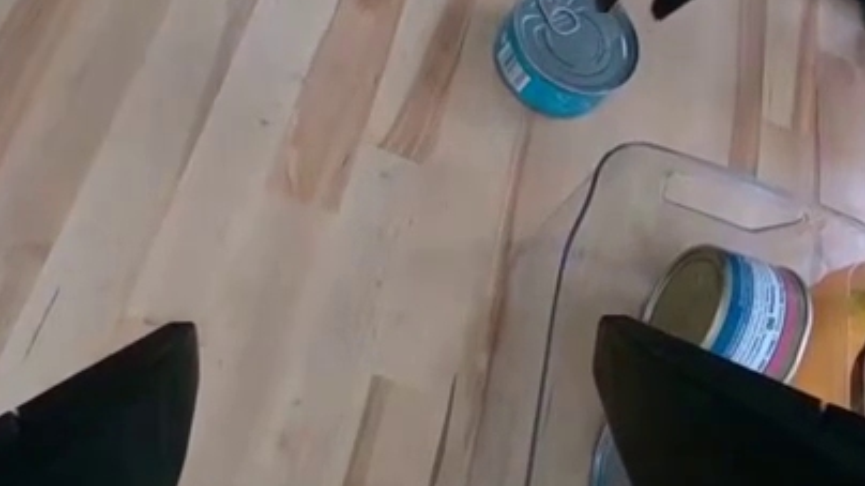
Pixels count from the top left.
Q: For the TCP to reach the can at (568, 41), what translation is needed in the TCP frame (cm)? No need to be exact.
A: right by 13 cm, up by 2 cm and forward by 35 cm
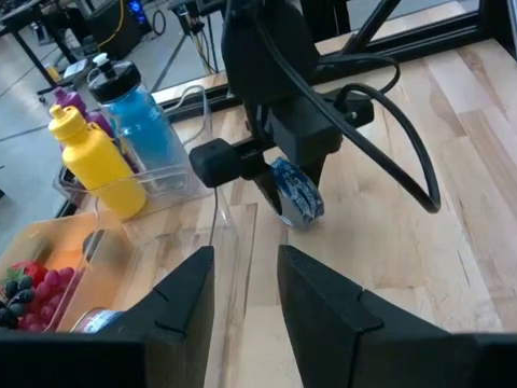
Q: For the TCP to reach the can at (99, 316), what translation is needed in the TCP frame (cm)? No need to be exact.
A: left by 12 cm, down by 17 cm and forward by 18 cm
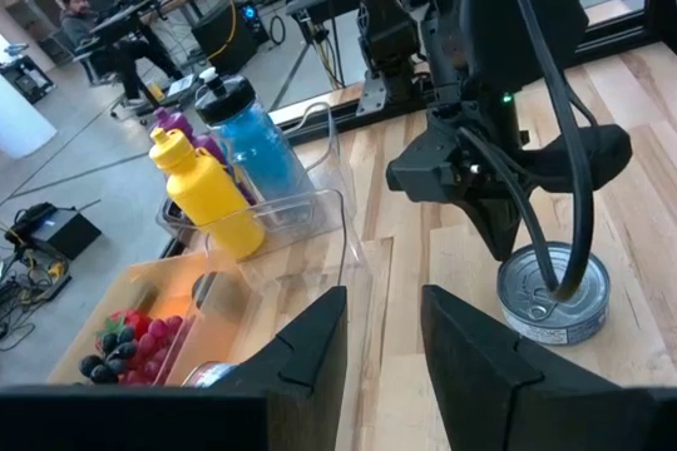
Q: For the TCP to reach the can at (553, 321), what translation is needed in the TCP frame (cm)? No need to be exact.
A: right by 15 cm, down by 12 cm and forward by 17 cm
